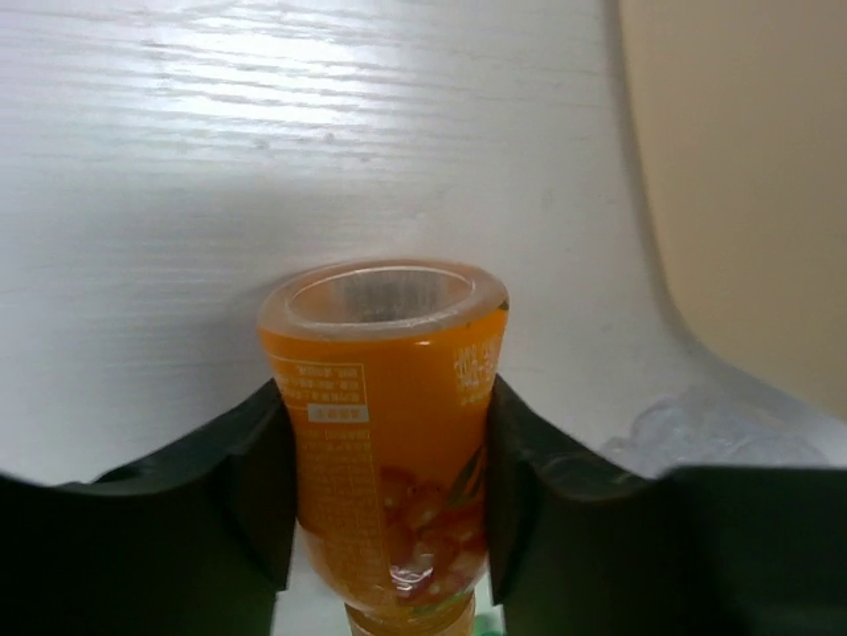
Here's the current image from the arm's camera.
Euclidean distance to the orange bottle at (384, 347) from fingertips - 0.054 metres
